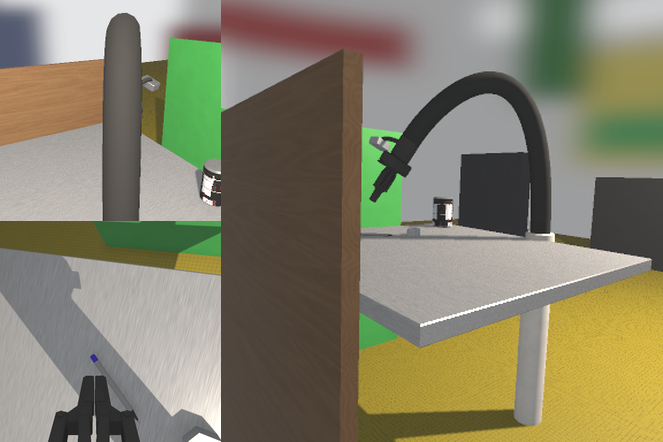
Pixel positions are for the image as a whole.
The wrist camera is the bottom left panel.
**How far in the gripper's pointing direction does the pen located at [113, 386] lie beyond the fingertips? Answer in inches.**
2.9 inches.

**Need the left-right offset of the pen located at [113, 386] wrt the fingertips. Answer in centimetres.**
Right: 2.5 centimetres.

